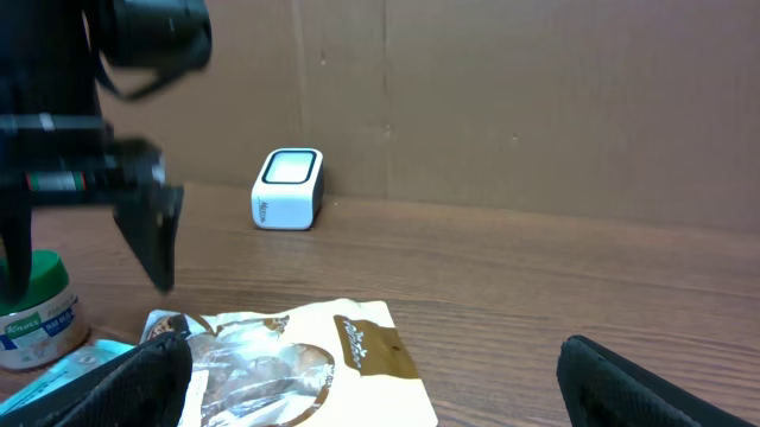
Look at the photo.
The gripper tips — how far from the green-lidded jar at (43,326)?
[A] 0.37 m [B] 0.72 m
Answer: A
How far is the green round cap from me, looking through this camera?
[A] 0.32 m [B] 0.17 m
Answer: A
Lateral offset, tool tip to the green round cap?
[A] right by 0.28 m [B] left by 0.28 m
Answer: B
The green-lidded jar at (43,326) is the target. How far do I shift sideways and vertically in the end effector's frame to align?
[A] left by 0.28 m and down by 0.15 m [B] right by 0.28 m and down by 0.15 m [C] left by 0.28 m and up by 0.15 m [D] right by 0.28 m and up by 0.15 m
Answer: A
